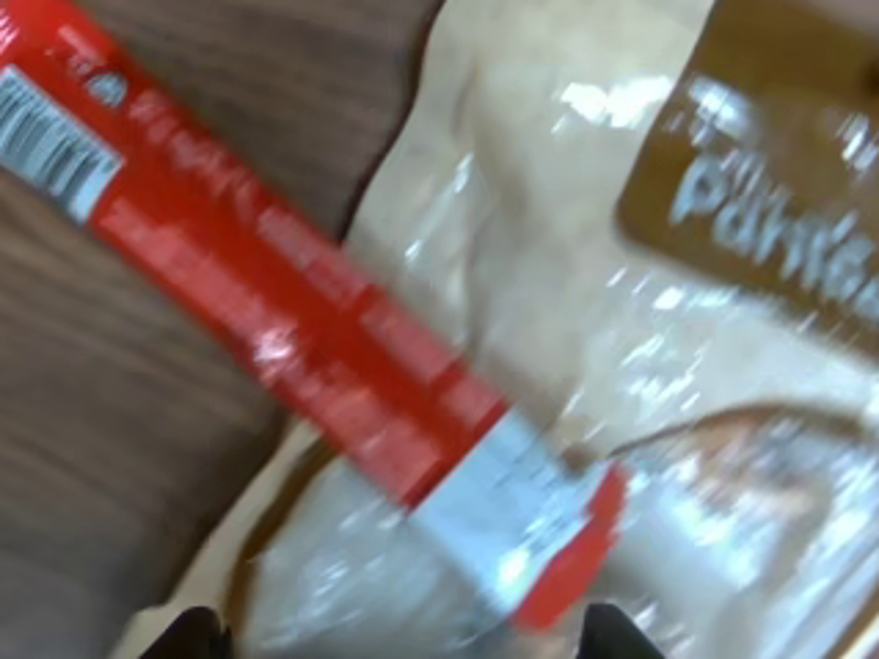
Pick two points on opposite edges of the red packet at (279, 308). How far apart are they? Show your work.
Actual span: about 2.9 cm
Endpoints: (237, 358), (336, 243)
Span in pixels = sqrt((336 - 237)^2 + (358 - 243)^2) = 152 px
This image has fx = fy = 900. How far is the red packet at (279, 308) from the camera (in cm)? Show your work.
Distance = focal length * actual span / span in pixels = 900 * 2.9 / 152 = 17.2 cm
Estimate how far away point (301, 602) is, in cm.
17.0
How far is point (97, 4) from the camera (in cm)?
17.5
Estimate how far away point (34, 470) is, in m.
0.185
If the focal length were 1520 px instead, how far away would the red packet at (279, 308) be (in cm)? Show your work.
Distance = focal length * actual span / span in pixels = 1520 * 2.9 / 152 = 29.0 cm
